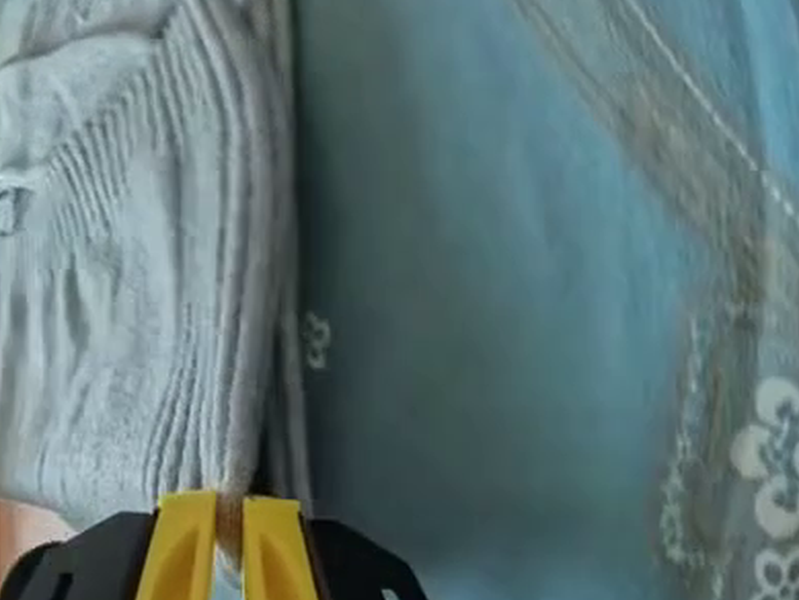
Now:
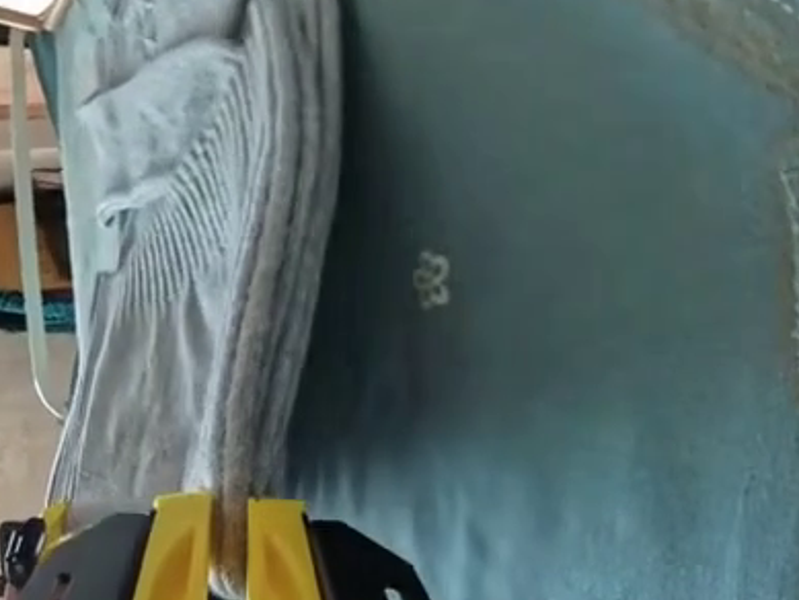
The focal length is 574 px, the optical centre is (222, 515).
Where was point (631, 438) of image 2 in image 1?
[480, 546]
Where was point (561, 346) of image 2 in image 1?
[427, 441]
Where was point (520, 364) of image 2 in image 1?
[383, 449]
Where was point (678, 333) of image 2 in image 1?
[546, 458]
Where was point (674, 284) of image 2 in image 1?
[552, 409]
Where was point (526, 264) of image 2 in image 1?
[408, 351]
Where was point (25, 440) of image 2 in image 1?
out of view
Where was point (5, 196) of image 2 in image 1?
out of view
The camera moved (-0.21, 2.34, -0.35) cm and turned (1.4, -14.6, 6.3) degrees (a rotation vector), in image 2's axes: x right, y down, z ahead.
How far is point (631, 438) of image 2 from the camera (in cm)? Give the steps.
Same point in image 1: (480, 546)
Lens distortion: too large to triangulate
Depth ≈ 13.6 cm
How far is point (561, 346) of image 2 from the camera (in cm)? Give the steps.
Same point in image 1: (427, 441)
Lens distortion: too large to triangulate
Depth ≈ 15.4 cm
